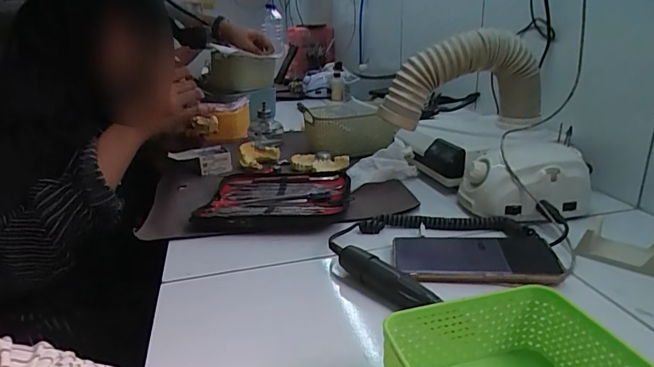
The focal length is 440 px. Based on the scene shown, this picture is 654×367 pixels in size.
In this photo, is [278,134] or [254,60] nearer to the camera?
[278,134]

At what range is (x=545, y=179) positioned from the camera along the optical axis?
0.528 meters

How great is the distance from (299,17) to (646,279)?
2105 millimetres

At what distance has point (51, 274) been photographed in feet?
1.872

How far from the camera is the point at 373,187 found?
2.141 feet

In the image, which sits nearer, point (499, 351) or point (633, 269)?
point (499, 351)

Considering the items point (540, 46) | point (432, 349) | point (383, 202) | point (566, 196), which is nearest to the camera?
point (432, 349)

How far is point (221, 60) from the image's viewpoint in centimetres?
106.4

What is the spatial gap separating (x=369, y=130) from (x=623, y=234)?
0.408 m

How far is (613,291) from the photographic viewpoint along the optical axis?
0.409m

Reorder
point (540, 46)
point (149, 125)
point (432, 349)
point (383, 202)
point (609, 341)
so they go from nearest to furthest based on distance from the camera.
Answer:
point (609, 341), point (432, 349), point (383, 202), point (540, 46), point (149, 125)

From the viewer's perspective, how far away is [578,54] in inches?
23.50

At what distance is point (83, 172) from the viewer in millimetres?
586

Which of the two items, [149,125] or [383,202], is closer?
[383,202]

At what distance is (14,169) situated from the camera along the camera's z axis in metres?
0.588

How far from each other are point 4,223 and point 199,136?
36.4cm

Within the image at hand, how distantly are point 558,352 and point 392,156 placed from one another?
17.04 inches

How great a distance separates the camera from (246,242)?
0.548 m

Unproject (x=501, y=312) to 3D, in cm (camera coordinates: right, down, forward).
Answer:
(12.4, 9.2, 31.5)

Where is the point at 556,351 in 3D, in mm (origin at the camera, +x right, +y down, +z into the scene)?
(161, 118, 312)

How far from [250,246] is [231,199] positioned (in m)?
0.111

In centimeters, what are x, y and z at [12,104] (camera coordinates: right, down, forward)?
(-59.1, -14.9, 83.7)

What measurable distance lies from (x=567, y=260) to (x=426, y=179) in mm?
273
